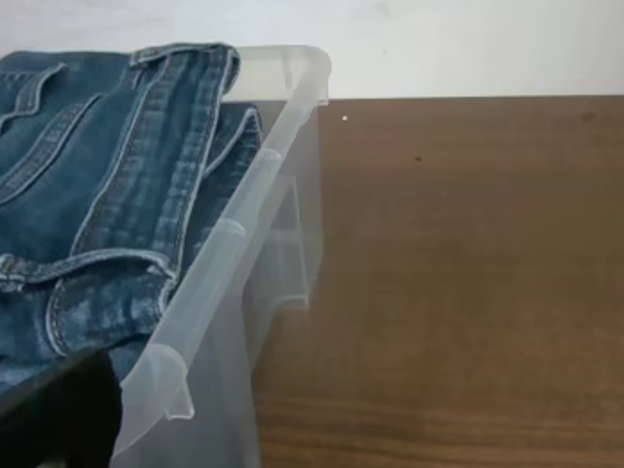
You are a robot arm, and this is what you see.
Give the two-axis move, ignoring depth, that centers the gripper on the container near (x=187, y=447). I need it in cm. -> 6.9 centimetres to the left, 9.2 centimetres down
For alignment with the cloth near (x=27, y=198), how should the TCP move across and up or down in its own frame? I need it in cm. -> 15.5 centimetres to the left, 4.2 centimetres down
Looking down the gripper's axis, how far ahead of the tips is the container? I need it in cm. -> 6.2 centimetres
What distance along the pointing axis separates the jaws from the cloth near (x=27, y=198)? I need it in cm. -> 14.2 centimetres
